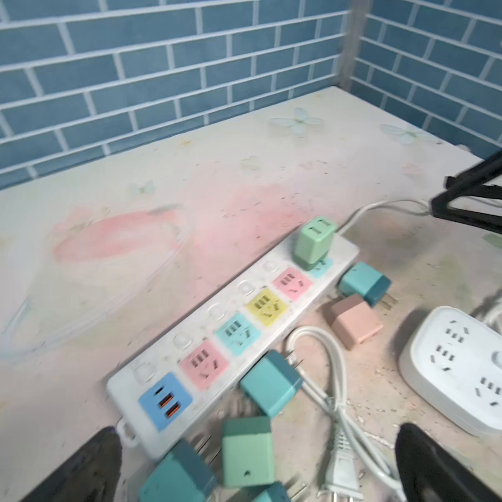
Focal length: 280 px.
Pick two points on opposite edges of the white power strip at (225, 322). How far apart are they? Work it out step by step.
Real size ≈ 7.9 cm
Edge pixels: (205, 301), (259, 358)
Apparent size = sqrt((259 - 205)^2 + (358 - 301)^2) = 79 px
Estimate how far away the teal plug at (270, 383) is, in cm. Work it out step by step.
Real size ≈ 4.4 cm
Edge pixels: (254, 401), (289, 365)
Apparent size = sqrt((289 - 254)^2 + (401 - 365)^2) = 50 px
Depth = focal length * real size / apparent size = 280 * 4.4 / 50 = 24.6 cm
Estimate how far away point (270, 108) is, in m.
0.66
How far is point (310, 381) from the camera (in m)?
0.28
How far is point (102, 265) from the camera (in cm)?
36.4
